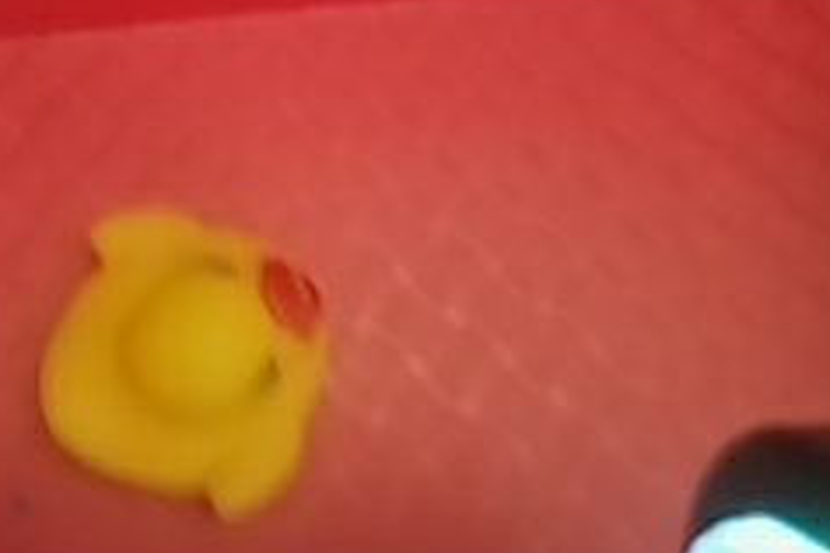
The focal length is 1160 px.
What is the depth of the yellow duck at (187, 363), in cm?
15.0
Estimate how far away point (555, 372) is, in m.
0.157
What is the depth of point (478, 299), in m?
0.158
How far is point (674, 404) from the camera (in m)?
0.156
